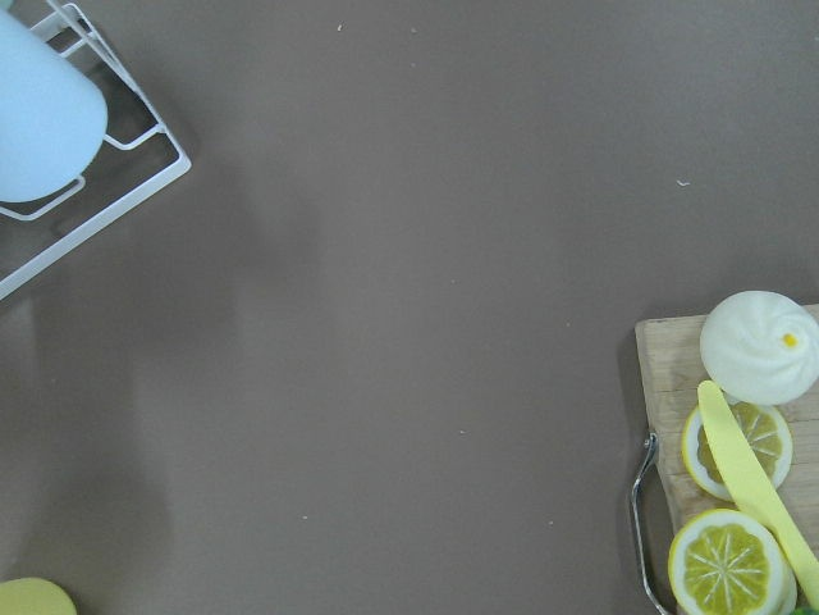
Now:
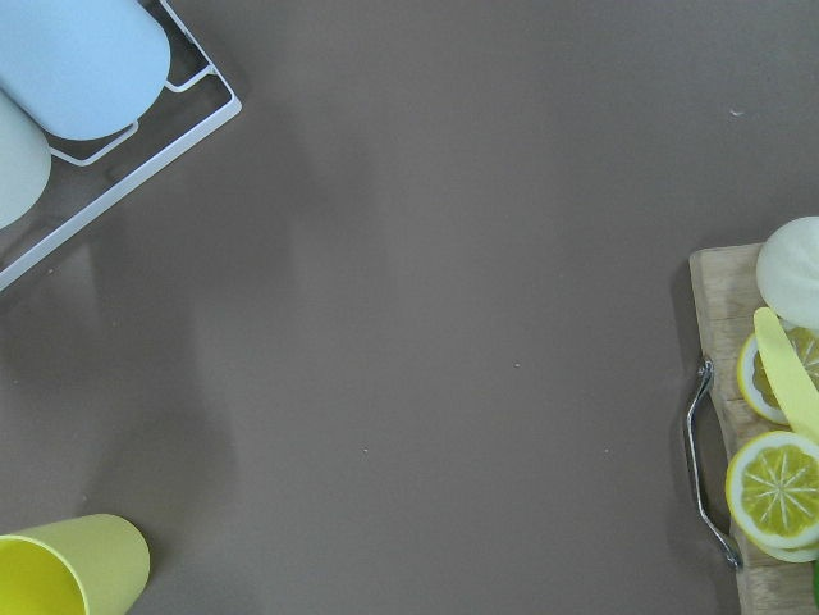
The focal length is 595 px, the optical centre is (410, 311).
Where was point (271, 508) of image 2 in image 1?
[204, 577]
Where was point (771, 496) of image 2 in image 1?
[714, 577]
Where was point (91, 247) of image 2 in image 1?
[34, 302]
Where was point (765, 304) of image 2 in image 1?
[709, 377]
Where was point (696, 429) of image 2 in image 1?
[642, 504]
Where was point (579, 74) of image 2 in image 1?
[528, 142]
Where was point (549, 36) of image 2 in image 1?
[500, 103]
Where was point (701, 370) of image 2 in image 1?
[647, 442]
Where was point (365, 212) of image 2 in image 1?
[312, 272]
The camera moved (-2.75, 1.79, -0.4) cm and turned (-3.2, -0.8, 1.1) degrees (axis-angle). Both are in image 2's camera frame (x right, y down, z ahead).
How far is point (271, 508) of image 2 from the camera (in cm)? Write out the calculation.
Same point in image 1: (204, 577)
Lens distortion: small
Corrected for the turn = (204, 577) rotated by (3.2, 0.8, -1.1) degrees = (223, 541)
Disparity in x = 223 − 271 = -48 px
Pixels from centre = 223 − 410 = -187 px
Depth = (focal length × move right − pixels from centre × move ahead) / disparity = (595 × (-2.75) − (-187) × (-0.4)) / (-48) = (-1636.25 − 74.8) / (-48) = -1711.05 / (-48) = 35.6 cm
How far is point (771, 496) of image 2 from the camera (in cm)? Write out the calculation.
Same point in image 1: (714, 577)
Lens distortion: small
Corrected for the turn = (714, 577) rotated by (3.2, 0.8, -1.1) degrees = (722, 534)
Disparity in x = 722 − 771 = -49 px
Pixels from centre = 722 − 410 = 312 px
Depth = (focal length × move right − pixels from centre × move ahead) / disparity = (595 × (-2.75) − 312 × (-0.4)) / (-49) = (-1636.25 − (-124.8)) / (-49) = -1511.45 / (-49) = 30.8 cm
